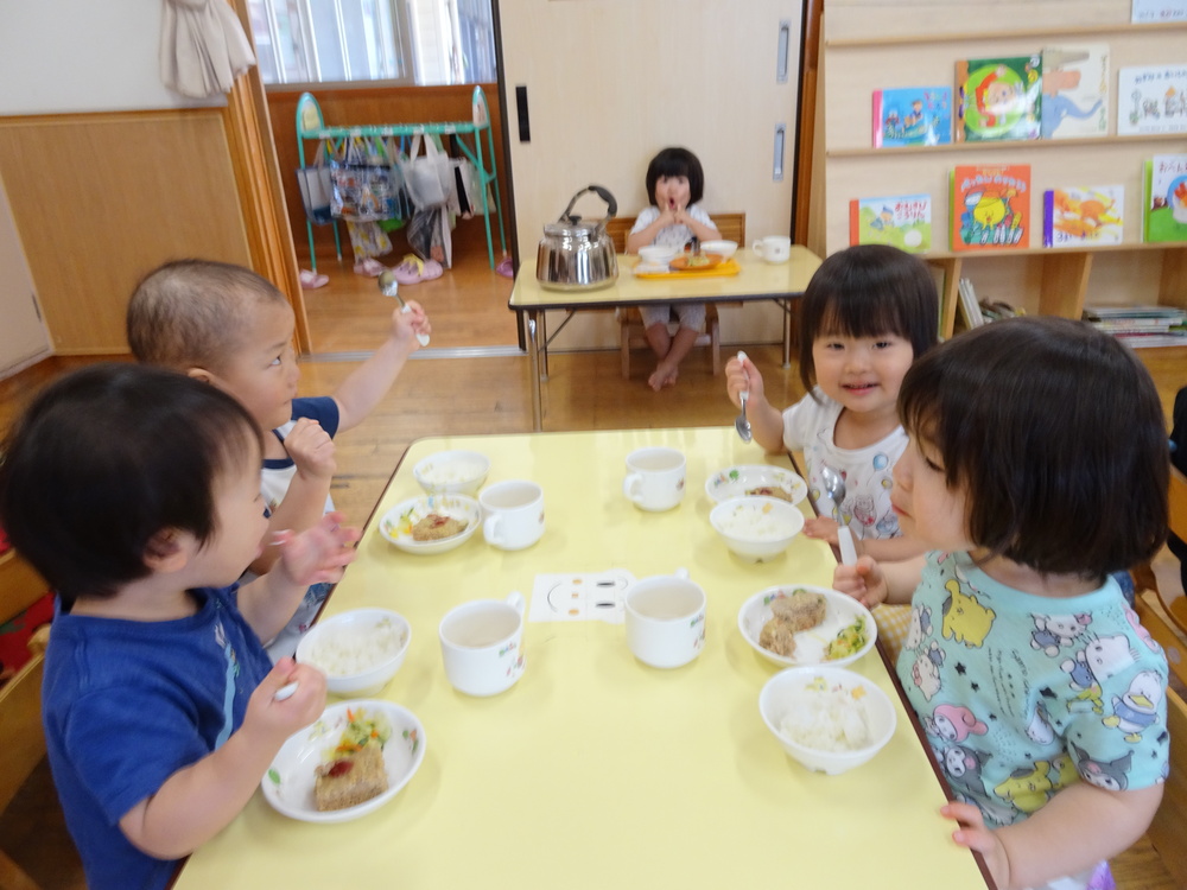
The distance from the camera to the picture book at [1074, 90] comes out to 9.6 feet.
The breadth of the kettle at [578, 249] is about 0.8 feet.
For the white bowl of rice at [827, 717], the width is 0.4 feet.
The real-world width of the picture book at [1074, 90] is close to 0.6 feet.
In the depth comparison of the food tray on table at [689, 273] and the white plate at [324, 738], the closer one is the white plate.
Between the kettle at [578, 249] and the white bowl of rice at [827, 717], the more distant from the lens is the kettle.
